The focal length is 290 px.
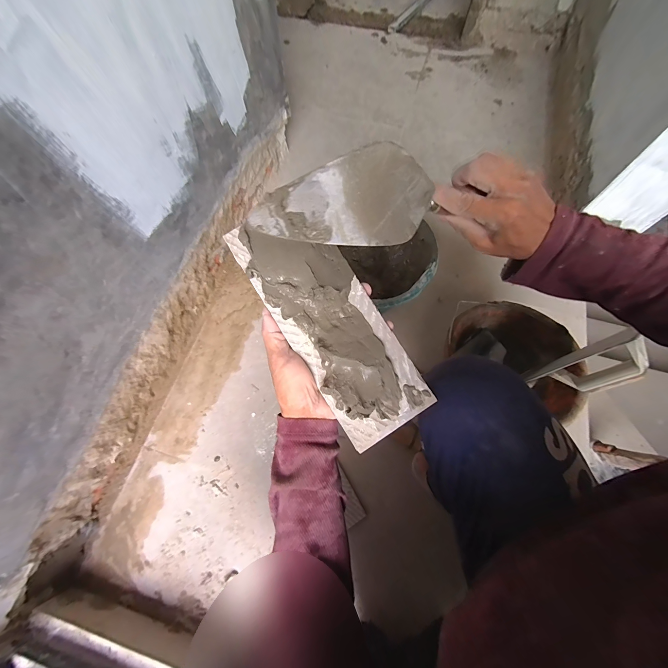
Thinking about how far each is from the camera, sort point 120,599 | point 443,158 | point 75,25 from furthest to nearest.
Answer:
point 443,158 > point 120,599 > point 75,25

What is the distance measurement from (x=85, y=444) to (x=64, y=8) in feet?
1.981

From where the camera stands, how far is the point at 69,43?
32.8 centimetres

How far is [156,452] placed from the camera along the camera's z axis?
0.628 metres

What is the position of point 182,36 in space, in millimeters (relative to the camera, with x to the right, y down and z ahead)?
(-242, -473, 457)

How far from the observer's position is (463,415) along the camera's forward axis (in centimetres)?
27.9

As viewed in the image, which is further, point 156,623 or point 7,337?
point 156,623

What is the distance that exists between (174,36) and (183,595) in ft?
3.108

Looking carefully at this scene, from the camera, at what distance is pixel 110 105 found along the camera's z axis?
38.5cm

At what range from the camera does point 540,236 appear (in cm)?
29.9

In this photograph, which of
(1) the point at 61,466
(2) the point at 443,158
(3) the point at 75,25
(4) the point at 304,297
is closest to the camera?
(4) the point at 304,297

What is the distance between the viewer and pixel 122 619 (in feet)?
1.620

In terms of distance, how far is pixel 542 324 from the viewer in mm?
563

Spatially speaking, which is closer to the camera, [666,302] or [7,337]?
[666,302]

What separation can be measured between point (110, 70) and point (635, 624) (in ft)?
2.365

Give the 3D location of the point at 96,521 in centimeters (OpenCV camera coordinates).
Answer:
(-47.4, 37.4, 57.3)

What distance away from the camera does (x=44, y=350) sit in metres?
0.392

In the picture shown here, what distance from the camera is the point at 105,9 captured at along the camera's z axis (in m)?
0.352

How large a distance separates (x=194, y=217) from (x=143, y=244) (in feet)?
0.472

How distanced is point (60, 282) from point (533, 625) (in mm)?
605

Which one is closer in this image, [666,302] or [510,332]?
[666,302]

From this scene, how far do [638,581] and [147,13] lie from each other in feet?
2.542

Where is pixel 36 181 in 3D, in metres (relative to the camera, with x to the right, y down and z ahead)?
(-0.347, -0.178, 0.335)
